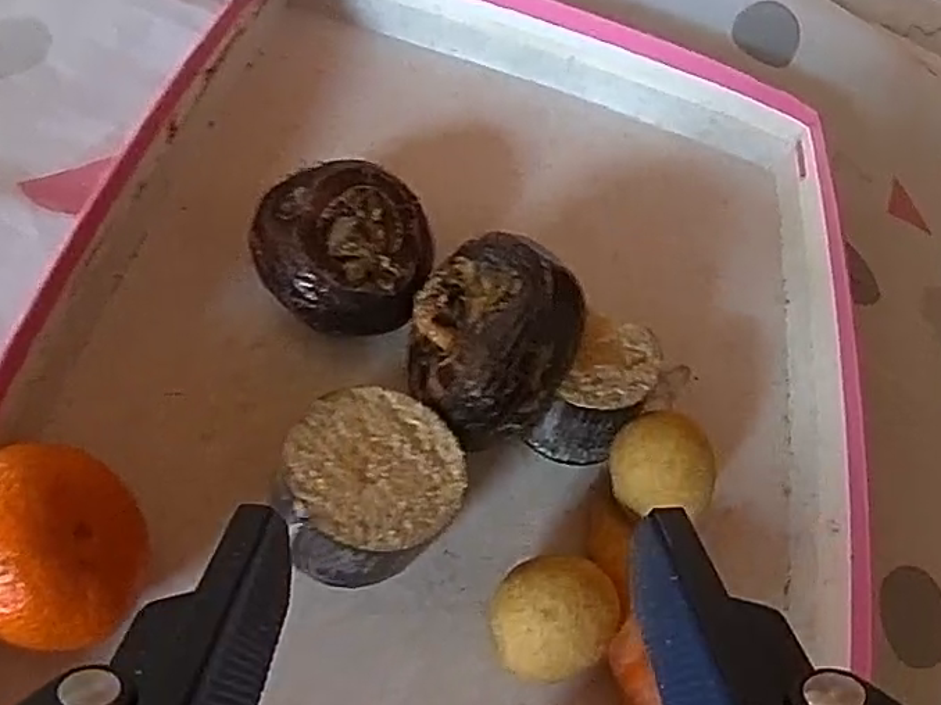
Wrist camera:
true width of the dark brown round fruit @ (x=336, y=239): 4.2 cm
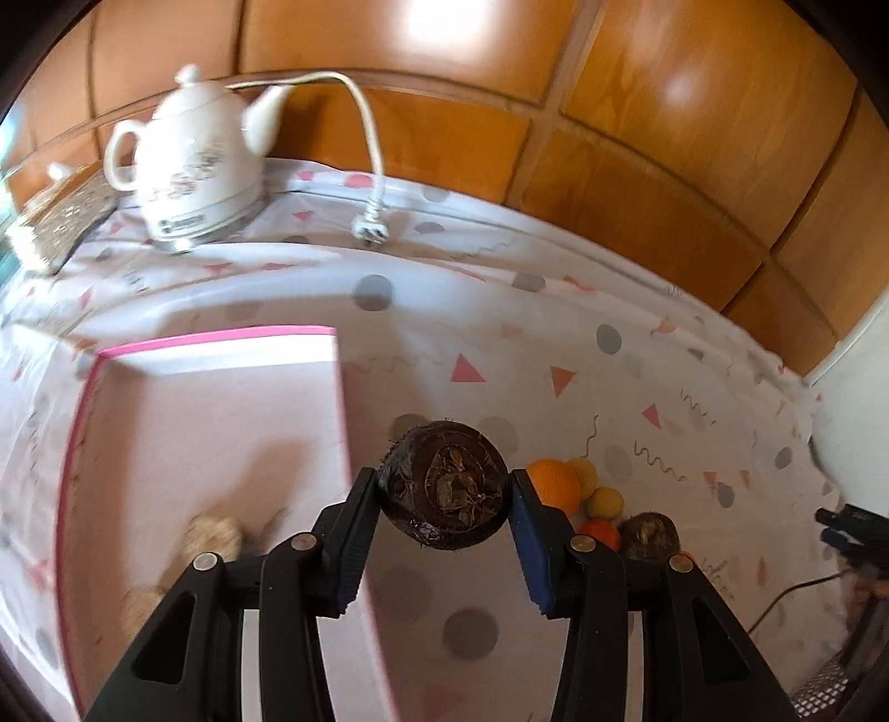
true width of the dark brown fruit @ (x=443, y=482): 4.2 cm
